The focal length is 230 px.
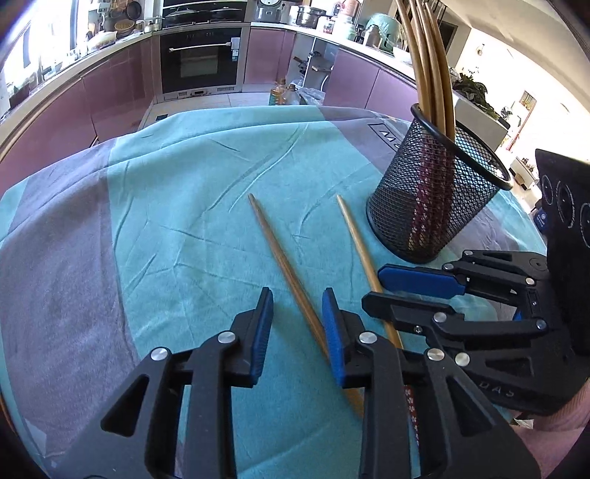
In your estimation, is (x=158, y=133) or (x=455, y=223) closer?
(x=455, y=223)

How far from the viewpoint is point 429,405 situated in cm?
4.0

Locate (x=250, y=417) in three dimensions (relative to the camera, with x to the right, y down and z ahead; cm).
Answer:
(-2.1, 8.2, 7.8)

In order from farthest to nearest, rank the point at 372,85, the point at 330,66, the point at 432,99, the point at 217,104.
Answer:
the point at 217,104 → the point at 330,66 → the point at 372,85 → the point at 432,99

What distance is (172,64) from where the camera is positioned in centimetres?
133.7

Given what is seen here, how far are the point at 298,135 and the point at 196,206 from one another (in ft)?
0.408

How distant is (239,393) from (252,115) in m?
0.237

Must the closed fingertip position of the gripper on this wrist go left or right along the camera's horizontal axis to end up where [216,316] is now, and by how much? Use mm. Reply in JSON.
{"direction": "left", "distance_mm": 40}

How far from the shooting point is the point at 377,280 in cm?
13.3

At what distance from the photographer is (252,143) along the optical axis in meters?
0.184

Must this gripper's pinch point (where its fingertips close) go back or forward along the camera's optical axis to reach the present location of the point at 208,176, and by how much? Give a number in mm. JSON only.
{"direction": "forward", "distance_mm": 24}

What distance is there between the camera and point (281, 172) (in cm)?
17.2

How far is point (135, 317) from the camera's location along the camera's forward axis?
9.1 centimetres

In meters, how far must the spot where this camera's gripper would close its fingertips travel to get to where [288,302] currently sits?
0.016

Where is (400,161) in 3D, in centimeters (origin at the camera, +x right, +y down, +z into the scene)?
(6.6, -4.9, 12.9)

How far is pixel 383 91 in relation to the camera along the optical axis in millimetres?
739

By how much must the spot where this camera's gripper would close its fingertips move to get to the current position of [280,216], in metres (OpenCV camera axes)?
(-0.010, -0.049, 0.017)

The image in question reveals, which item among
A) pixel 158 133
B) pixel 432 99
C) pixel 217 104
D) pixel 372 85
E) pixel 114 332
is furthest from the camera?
pixel 217 104

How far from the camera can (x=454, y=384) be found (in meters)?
0.043

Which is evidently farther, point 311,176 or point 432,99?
point 311,176

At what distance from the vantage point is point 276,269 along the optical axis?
0.125 metres

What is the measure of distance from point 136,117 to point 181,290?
1.758m

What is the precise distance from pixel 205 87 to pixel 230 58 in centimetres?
36.9

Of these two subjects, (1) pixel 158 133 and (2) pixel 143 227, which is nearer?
(2) pixel 143 227

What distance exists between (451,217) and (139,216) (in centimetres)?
20.0

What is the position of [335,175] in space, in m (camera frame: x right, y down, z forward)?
(0.032, -0.052, 0.183)

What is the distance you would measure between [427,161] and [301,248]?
3.56 inches
